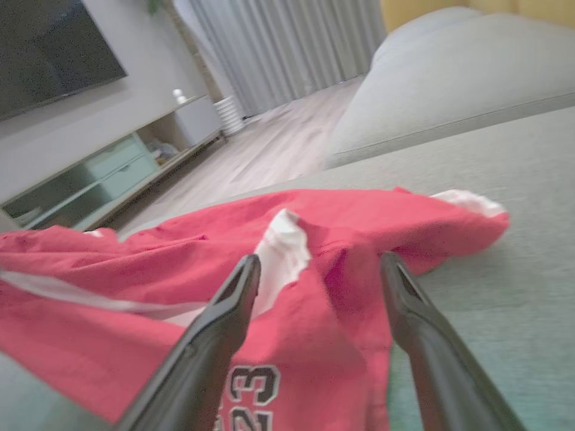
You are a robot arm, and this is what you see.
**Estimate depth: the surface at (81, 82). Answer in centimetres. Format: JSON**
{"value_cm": 231.2}

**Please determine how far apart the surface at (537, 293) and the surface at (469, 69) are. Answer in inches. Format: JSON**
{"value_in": 22.7}

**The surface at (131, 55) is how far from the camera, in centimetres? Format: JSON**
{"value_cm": 282.3}

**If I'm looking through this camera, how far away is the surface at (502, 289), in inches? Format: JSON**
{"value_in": 5.4}

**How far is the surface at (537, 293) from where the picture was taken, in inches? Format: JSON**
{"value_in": 5.0}

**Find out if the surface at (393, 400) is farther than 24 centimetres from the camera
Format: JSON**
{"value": false}

